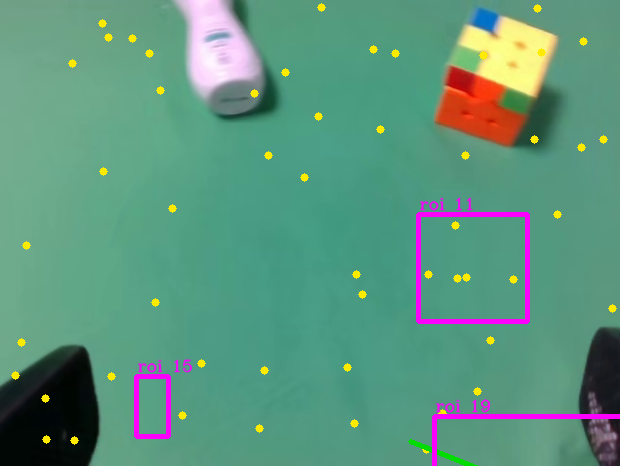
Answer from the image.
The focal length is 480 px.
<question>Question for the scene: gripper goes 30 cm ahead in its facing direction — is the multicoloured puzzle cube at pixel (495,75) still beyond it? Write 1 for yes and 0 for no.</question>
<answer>0</answer>
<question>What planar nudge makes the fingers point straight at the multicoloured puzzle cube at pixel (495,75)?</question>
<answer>11.3 cm right, 5.1 cm up</answer>
